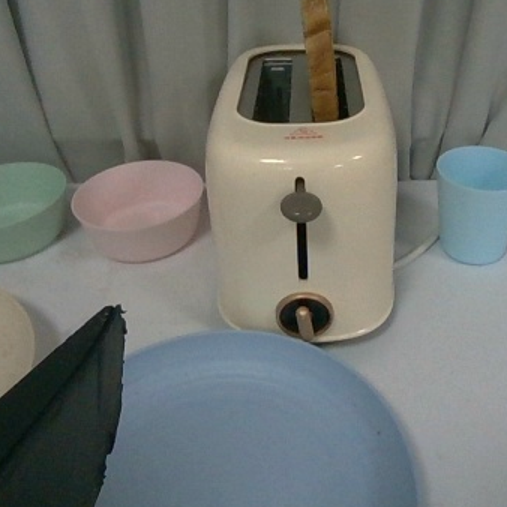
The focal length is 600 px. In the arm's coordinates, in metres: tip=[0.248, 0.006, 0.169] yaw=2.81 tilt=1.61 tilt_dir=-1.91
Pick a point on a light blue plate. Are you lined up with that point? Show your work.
Light blue plate: at (258, 440)
Spot straight below the gripper: below the picture
Gap right in the picture ≈ -0.038 m
Gap up in the picture ≈ 0.169 m
Picture right, in the arm's axes = (cos(yaw), sin(yaw)) = (cos(2.81), sin(2.81)) = (-0.946, 0.326)
Picture up, in the arm's axes = (-sin(yaw), cos(yaw)) = (-0.326, -0.946)
Move = gap right × picture right + gap up × picture up = -0.038 × (-0.946, 0.326) + 0.169 × (-0.326, -0.946) = (-0.019, -0.172) m
New position = tip + move = (0.248, 0.006) + (-0.019, -0.172) = (0.229, -0.166) m
Length of the move = √((-0.019)² + (-0.172)²) = 0.173 m
Lined up (within 0.02 m)? 0.173 ≥ 0.02, so no
